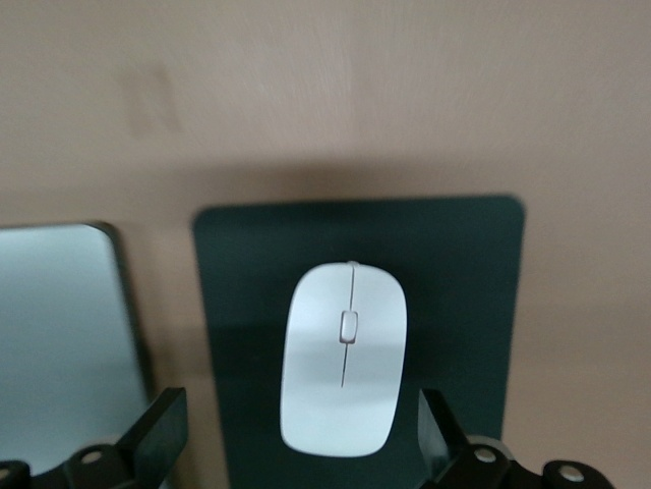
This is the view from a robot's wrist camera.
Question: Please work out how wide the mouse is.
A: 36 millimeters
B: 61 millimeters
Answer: B: 61 millimeters

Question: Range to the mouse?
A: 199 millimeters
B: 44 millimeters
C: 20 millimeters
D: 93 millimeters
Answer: A: 199 millimeters

